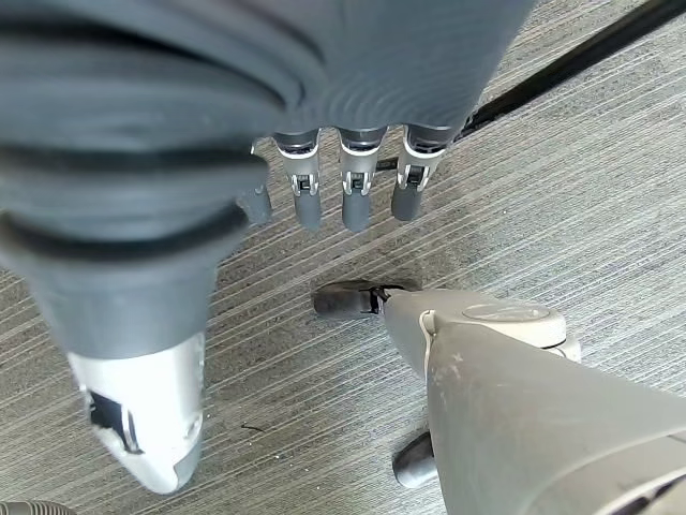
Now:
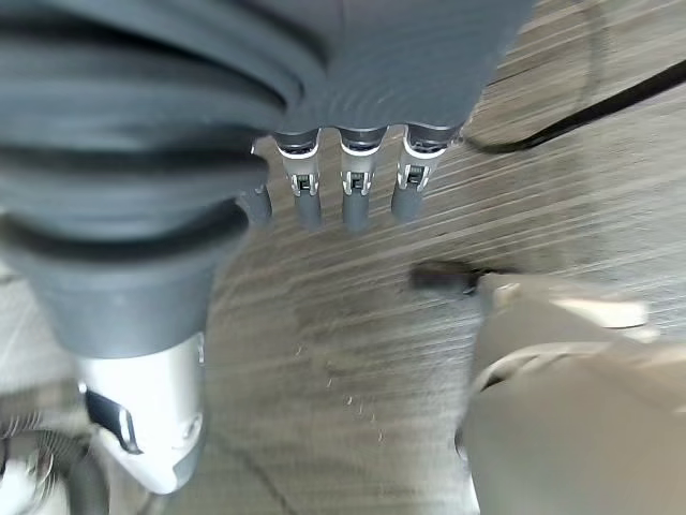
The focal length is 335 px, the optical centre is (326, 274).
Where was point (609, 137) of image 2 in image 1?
[468, 141]
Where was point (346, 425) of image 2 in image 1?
[278, 484]
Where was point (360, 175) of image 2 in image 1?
on the gripper
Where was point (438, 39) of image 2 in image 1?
on the gripper
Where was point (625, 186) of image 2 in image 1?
[491, 183]
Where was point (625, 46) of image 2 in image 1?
hidden
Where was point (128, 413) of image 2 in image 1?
on the gripper
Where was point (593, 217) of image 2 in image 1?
[470, 217]
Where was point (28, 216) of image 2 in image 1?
on the gripper
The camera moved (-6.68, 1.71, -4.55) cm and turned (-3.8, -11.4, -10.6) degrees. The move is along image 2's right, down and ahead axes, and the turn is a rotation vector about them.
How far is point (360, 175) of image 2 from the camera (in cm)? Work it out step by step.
In image 1: it moves with the camera, so can't triangulate
Depth ≈ 15.9 cm
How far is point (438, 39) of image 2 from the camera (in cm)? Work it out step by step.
In image 1: it moves with the camera, so can't triangulate
Depth ≈ 5.9 cm
